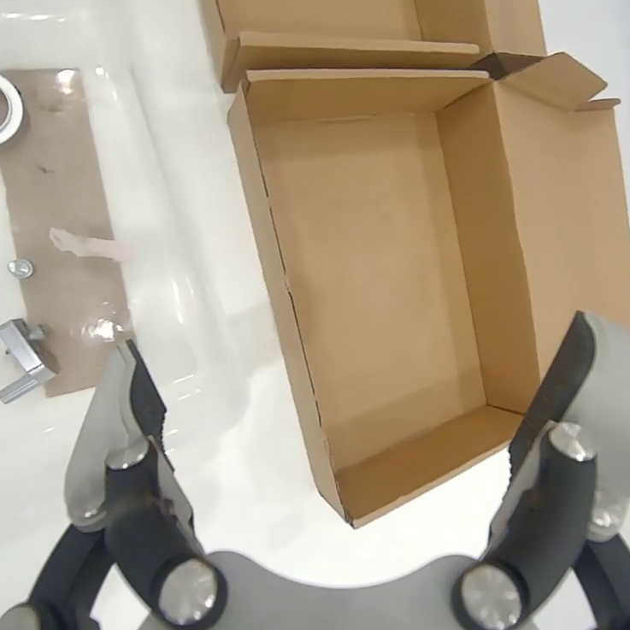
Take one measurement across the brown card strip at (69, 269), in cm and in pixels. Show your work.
True size ≈ 21.3 cm
Endpoints: (35, 70), (90, 386)
Size in pixels = √((90 - 35)² + (386 - 70)²) = 321 px
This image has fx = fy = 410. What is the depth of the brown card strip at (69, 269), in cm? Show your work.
Distance = focal length · true size / size in pixels = 410 · 21.3 / 321 = 27.2 cm
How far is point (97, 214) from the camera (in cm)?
27.6
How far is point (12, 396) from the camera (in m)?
0.24
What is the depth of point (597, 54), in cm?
164.2
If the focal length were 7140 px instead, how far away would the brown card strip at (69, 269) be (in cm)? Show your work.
Distance = focal length · true size / size in pixels = 7140 · 21.3 / 321 = 473.8 cm
